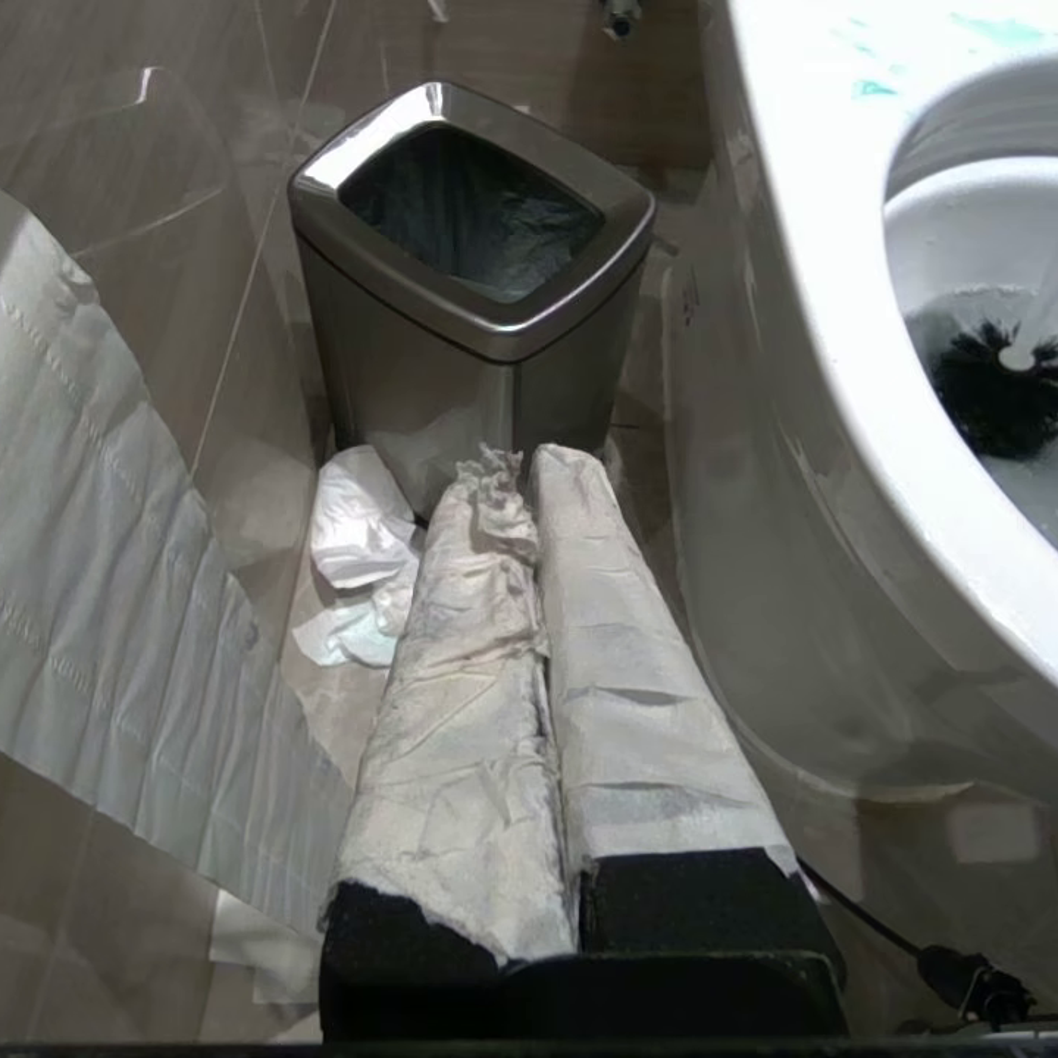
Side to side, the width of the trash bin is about 25 centimeters.
